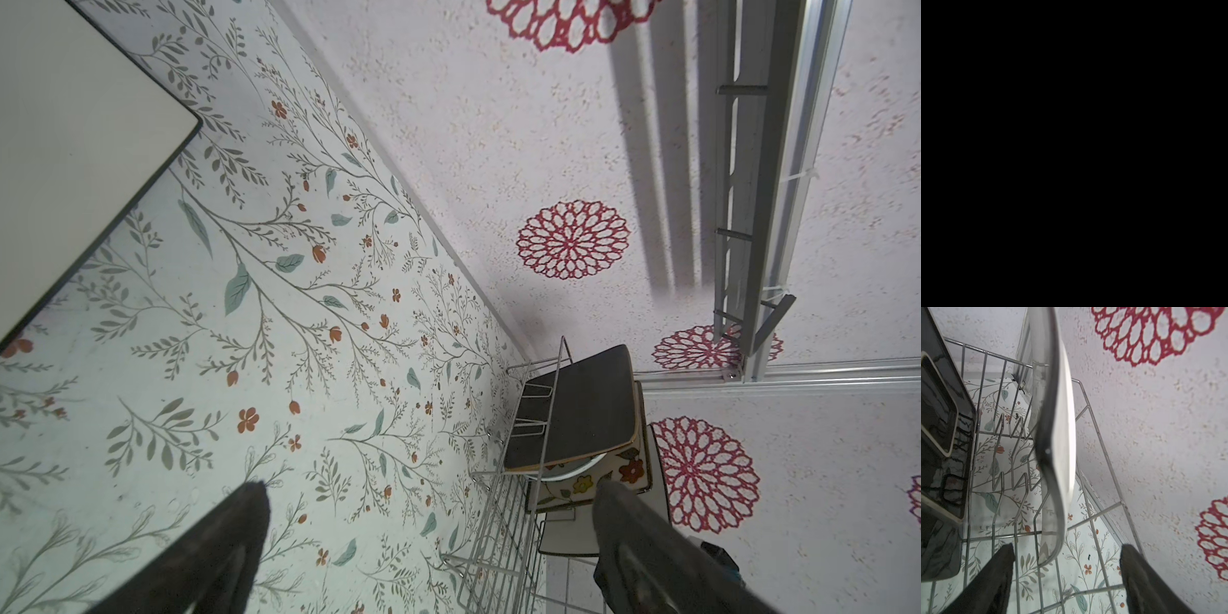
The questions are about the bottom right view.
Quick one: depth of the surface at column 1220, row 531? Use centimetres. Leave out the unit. 26.5
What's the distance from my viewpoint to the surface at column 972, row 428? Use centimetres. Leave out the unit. 21.1
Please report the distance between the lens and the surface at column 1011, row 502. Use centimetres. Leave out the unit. 25.5
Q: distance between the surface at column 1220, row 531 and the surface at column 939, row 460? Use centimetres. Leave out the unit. 36.3
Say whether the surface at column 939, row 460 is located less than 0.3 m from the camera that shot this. Yep.
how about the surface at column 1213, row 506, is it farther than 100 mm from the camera Yep.
